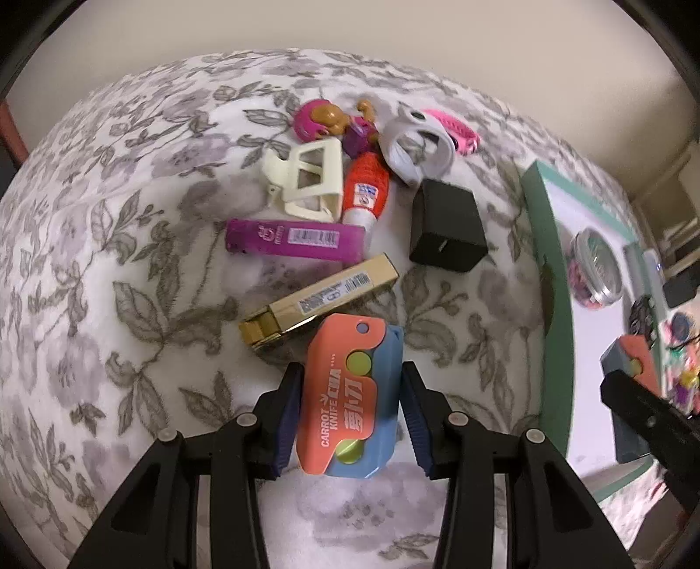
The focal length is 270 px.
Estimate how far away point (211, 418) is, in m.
0.12
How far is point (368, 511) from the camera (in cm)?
10.9
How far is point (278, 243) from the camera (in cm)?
13.5
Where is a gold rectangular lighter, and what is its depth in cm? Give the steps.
Location: (324, 297)
Endpoints: (243, 336), (392, 264)
Apparent size = √((392 - 243)² + (336 - 264)²) = 165 px
Physical size ≈ 8.0 cm
Depth = focal length · physical size / apparent size = 270 · 8.0 / 165 = 13.1 cm
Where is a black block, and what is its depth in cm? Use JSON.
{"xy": [448, 237], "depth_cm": 13.6}
